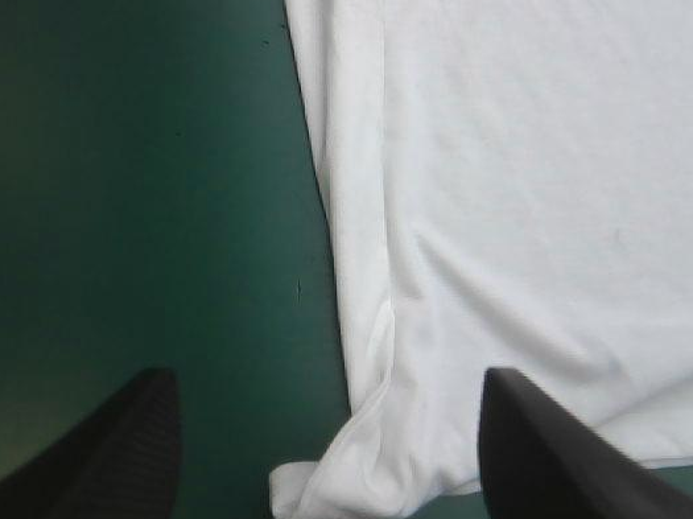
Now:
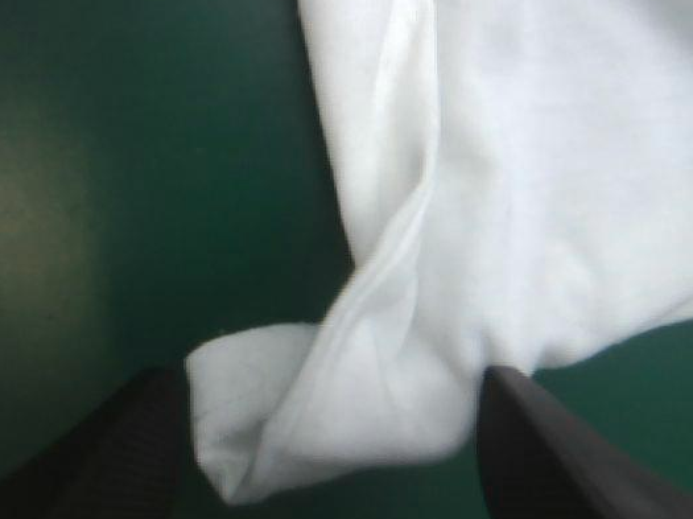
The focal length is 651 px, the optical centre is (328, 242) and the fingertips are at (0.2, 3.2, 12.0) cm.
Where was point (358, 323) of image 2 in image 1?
[351, 443]
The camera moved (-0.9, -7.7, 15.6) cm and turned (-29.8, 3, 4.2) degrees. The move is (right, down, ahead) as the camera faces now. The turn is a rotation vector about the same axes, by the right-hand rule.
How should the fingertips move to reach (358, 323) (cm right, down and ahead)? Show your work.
Same point in image 1: (351, 443)
Lens distortion: small
Corrected for the turn = (351, 443) rotated by (29.8, -3, -4.2) degrees = (318, 95)
Shift in y = 95 - 323 = -228 px
Pixels from centre = 95 - 242 = -147 px
Depth = (focal length · move down - pixels from centre · move ahead) / shift = (651 · (-7.7) - (-147) · 15.6) / (-228) = (-5012.7 - (-2293.2)) / (-228) = -2719.5 / (-228) = 11.9 cm
Right of the camera = (x - centre x) · depth / focal length = (358 - 328) · 11.9 / 651 = 0.5 cm
Down from the camera = (y - centre y) · depth / focal length = (323 - 242) · 11.9 / 651 = 1.5 cm
From the fingertips = (right, down, depth) - fingertips = (0.5, 1.5, 11.9) - (0.2, 3.2, 12.0) = (0.3, -1.7, -0.1) cm
Would the fingertips close on that exact spot? maybe
